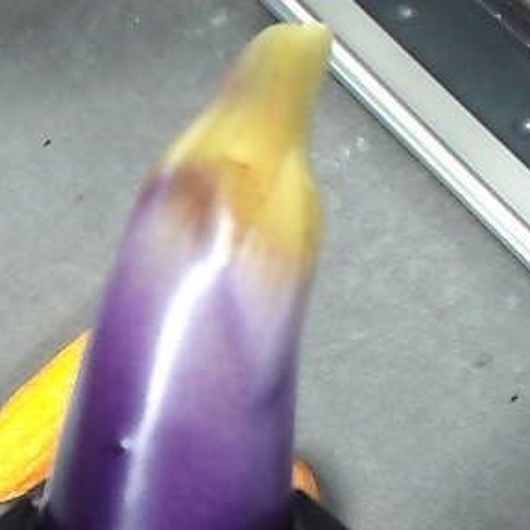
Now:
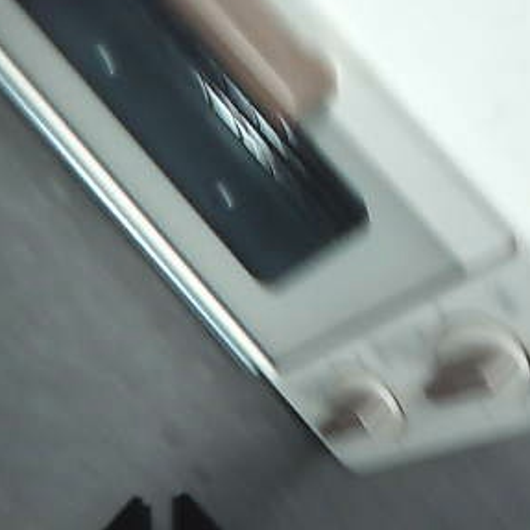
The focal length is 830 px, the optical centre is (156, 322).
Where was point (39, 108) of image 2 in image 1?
[343, 71]
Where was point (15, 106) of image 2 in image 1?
[322, 75]
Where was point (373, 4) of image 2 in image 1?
out of view
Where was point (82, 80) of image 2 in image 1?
[378, 37]
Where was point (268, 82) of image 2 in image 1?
out of view
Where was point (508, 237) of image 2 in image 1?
out of view
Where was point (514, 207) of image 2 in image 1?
out of view
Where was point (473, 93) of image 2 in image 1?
out of view
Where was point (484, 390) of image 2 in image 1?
out of view
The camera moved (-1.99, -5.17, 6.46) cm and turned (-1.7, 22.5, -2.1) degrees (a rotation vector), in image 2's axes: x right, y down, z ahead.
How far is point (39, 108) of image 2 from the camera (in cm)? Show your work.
Same point in image 1: (343, 71)
Lens distortion: small
With the camera's turn undone = (343, 71) rotated by (1.7, -22.5, 2.1) degrees = (22, 48)
Disparity in y = 48 - 108 = -60 px
Pixels from centre = 48 - 322 = -274 px
Depth = (focal length × move down - pixels from centre × move ahead) / disparity = (830 × (-5.17) - (-274) × 6.46) / (-60) = (-4291.1 - (-1770.04)) / (-60) = -2521.06 / (-60) = 42.0 cm
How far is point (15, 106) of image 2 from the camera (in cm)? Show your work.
Same point in image 1: (322, 75)
Lens distortion: small
With the camera's turn undone = (322, 75) rotated by (1.7, -22.5, 2.1) degrees = (1, 49)
Disparity in y = 49 - 106 = -57 px
Pixels from centre = 49 - 322 = -273 px
Depth = (focal length × move down - pixels from centre × move ahead) / disparity = (830 × (-5.17) - (-273) × 6.46) / (-57) = (-4291.1 - (-1763.58)) / (-57) = -2527.52 / (-57) = 44.3 cm
